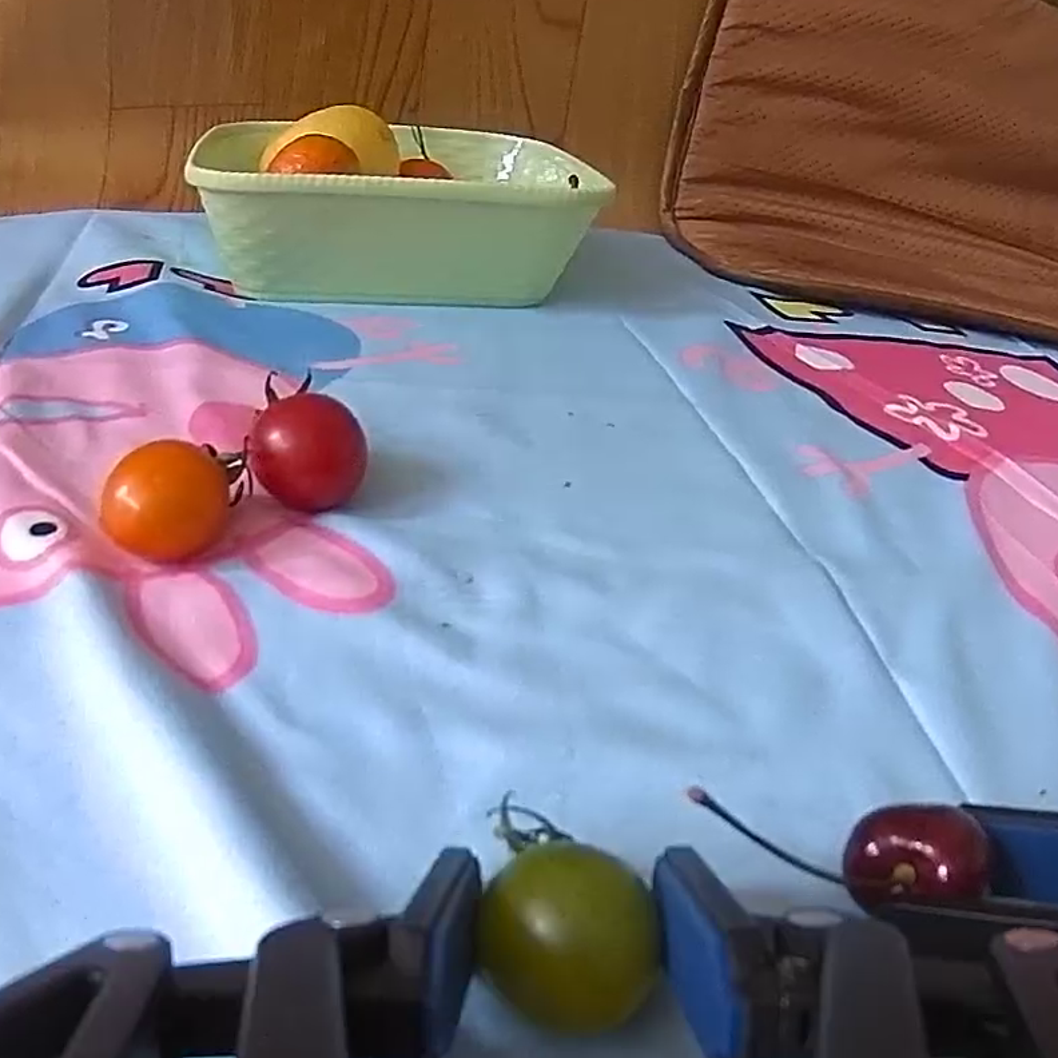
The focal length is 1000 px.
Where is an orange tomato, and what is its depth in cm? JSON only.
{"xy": [167, 500], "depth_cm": 21.5}
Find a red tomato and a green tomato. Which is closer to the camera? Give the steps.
Red tomato: pixel (307, 449), depth ≈ 23.9 cm
Green tomato: pixel (568, 934), depth ≈ 13.4 cm
Depths: 13.4 < 23.9
Answer: green tomato
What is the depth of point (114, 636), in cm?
19.4
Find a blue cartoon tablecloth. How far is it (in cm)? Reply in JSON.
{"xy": [625, 580], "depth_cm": 24.8}
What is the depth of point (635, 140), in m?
0.558
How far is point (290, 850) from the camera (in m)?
0.168
